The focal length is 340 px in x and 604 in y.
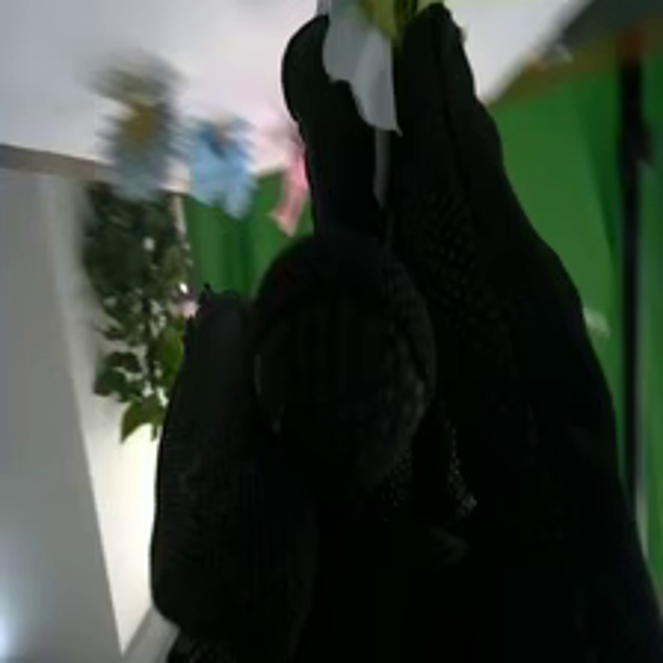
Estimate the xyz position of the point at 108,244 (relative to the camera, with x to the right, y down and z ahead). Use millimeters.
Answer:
(-1592, -336, 2328)

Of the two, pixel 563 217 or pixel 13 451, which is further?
pixel 13 451

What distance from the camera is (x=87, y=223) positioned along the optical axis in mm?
2327

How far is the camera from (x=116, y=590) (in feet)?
7.906

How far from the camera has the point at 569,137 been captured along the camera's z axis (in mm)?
1112

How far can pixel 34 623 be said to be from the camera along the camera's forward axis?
236.9cm

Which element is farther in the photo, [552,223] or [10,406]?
[10,406]

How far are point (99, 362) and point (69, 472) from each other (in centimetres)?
45.0

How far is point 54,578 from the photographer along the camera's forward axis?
234.1 cm

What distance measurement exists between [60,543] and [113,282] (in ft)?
3.564

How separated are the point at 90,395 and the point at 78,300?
14.80 inches

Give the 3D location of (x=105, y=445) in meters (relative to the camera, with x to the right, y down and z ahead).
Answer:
(-1.653, 0.471, 2.386)

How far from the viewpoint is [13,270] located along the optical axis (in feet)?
7.059

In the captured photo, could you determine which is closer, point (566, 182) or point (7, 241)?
point (566, 182)

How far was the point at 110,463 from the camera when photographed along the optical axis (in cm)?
241.9

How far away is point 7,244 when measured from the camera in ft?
7.007

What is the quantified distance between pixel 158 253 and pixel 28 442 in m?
1.099

